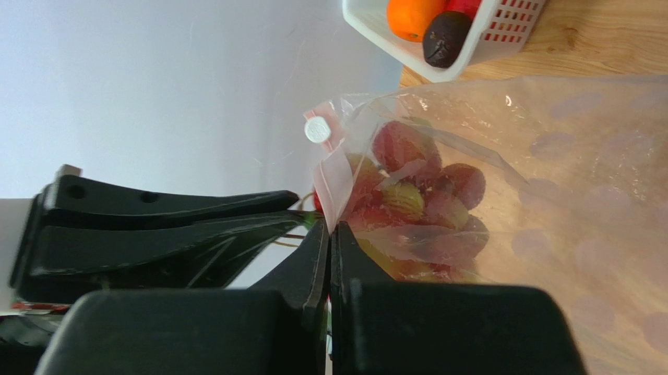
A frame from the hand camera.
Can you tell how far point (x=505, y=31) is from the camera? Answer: 325 mm
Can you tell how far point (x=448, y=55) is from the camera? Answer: 322 mm
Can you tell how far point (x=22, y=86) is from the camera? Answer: 491 mm
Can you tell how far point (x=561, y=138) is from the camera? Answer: 309 mm
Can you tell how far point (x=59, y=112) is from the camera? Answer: 517 mm
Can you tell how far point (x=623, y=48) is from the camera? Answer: 278 mm
